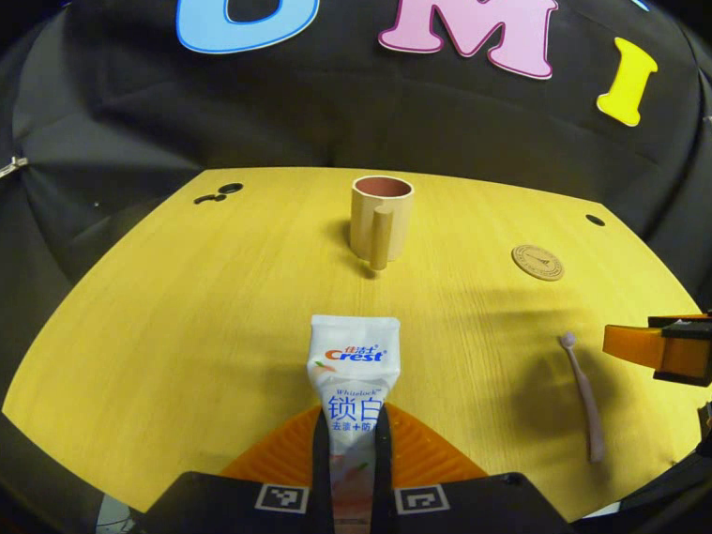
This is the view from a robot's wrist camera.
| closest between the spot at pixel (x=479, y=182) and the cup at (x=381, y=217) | The cup at (x=381, y=217). |
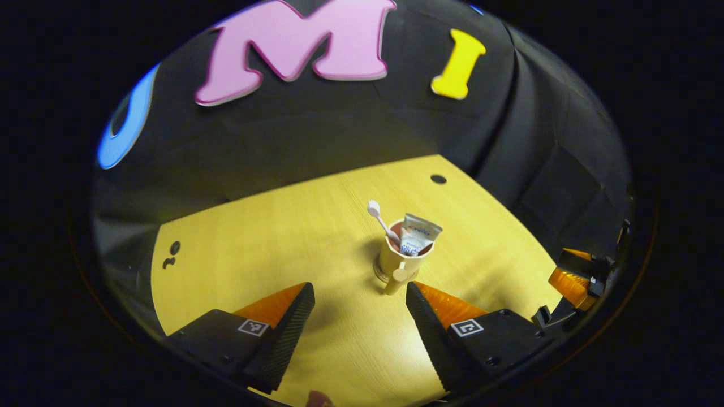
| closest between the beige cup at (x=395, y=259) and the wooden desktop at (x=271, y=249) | The beige cup. |
